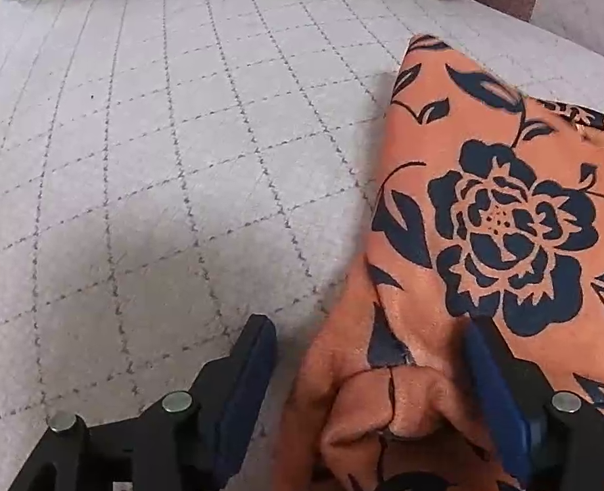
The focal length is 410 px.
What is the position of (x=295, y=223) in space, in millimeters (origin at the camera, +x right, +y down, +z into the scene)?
(-2, -7, 140)

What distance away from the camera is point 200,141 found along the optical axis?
0.162 metres

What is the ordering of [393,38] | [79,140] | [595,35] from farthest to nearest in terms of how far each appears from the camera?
[595,35] → [393,38] → [79,140]

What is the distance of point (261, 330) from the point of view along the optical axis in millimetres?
103

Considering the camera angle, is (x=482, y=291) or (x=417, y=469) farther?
(x=482, y=291)

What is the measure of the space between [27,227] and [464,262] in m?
0.162

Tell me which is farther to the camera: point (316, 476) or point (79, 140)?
point (79, 140)

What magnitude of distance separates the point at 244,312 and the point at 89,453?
6.6cm

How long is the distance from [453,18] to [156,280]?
28.5 cm

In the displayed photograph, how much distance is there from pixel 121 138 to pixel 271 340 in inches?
4.56

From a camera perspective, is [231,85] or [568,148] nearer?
[568,148]

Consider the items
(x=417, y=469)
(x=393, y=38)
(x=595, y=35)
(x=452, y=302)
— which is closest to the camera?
(x=417, y=469)

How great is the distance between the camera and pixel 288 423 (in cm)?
9.8

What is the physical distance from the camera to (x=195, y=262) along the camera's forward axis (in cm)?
12.9

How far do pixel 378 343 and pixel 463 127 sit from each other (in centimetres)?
9.1

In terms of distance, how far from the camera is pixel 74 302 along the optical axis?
0.118 metres

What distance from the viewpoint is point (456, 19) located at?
0.265m

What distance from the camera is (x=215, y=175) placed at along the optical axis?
0.151 m

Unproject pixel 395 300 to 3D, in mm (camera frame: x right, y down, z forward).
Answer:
(26, 16, 110)

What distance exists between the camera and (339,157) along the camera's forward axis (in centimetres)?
16.1

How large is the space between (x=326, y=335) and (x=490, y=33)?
281 mm

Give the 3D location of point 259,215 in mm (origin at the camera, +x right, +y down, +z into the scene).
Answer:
(-15, -10, 141)

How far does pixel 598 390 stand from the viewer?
9.7cm
